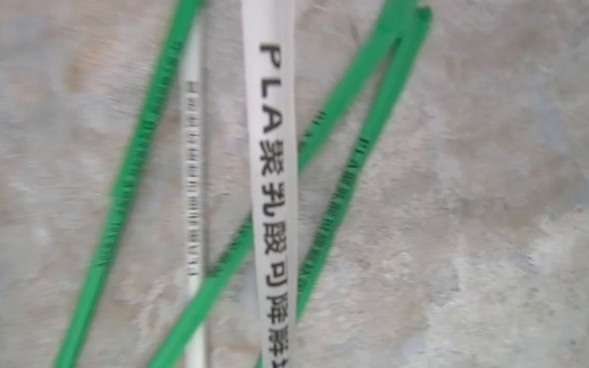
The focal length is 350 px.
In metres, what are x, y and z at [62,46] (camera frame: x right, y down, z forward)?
(-0.123, -0.067, 0.193)

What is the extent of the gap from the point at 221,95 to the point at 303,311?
0.361 ft

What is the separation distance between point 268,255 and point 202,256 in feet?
0.372

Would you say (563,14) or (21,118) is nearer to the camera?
(563,14)

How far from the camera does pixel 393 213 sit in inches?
6.75

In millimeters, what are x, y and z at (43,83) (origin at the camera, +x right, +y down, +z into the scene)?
(-134, -49, 192)

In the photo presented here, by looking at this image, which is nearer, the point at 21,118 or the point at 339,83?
the point at 339,83

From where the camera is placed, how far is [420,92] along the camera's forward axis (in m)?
0.174

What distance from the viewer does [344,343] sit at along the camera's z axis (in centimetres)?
16.9

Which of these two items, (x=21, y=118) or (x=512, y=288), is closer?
(x=512, y=288)

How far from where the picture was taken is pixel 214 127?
183mm

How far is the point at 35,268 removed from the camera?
186 mm

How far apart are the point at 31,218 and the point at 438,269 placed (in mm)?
214

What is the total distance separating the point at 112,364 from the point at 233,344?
2.67 inches

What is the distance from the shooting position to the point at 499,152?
0.555ft

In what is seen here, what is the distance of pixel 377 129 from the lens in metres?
0.173

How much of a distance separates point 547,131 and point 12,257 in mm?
279

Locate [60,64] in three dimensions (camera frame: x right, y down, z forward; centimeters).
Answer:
(-12.5, -5.9, 19.2)

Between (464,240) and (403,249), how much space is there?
0.094 feet

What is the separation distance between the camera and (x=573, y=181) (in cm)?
16.5

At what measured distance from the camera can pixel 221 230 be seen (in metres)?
0.179
